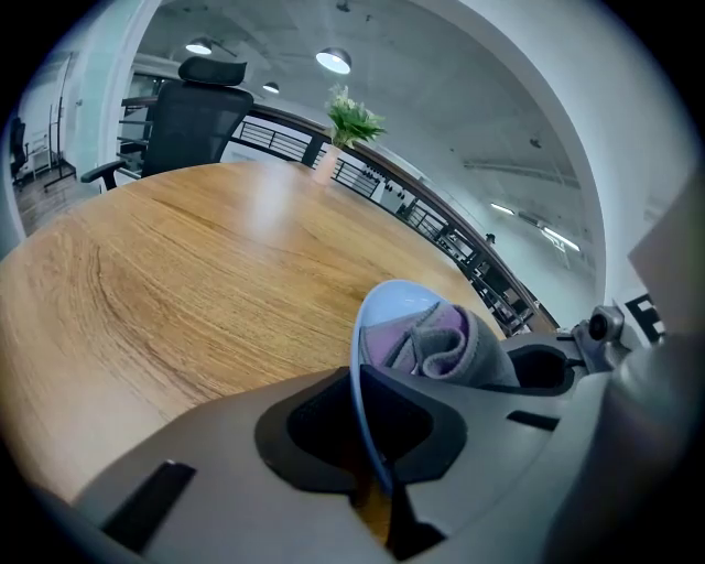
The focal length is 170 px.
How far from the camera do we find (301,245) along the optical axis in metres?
0.199

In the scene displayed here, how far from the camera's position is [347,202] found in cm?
49.3

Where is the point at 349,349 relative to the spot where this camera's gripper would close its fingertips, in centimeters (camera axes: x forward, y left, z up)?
(2.2, 0.9, -0.1)

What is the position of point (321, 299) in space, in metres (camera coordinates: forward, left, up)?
(0.155, 0.029, -0.014)

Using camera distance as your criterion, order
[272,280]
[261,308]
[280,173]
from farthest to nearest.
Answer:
1. [280,173]
2. [272,280]
3. [261,308]

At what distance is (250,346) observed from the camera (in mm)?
93

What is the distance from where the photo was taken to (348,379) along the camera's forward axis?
0.314 ft

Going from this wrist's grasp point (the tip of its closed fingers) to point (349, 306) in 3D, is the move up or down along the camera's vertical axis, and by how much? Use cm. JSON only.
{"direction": "up", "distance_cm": 3.0}

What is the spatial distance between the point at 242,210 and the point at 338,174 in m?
6.077

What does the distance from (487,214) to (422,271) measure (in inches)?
263.34

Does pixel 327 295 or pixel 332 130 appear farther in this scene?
pixel 332 130

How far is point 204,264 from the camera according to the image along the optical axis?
4.32 inches

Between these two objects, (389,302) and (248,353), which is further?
(389,302)

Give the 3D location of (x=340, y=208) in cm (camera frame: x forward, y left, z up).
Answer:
(40.2, 2.7, 19.3)

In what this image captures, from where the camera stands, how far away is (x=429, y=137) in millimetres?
3574

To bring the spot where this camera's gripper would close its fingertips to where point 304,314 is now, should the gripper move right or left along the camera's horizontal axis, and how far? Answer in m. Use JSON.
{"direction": "left", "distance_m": 0.047}

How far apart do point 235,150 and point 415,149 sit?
5017mm

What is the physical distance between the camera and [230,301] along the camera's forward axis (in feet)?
0.345

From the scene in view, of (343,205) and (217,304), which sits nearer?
(217,304)

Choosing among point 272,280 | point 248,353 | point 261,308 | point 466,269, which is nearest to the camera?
point 248,353

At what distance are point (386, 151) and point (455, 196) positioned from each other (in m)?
2.697

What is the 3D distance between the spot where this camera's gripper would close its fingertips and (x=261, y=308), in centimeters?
8.3

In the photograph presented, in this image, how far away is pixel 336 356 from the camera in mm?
121

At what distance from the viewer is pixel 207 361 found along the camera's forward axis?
7.2 cm

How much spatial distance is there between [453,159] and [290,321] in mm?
6172

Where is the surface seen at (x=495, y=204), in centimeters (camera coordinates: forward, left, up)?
(427.6, -487.2, 271.6)
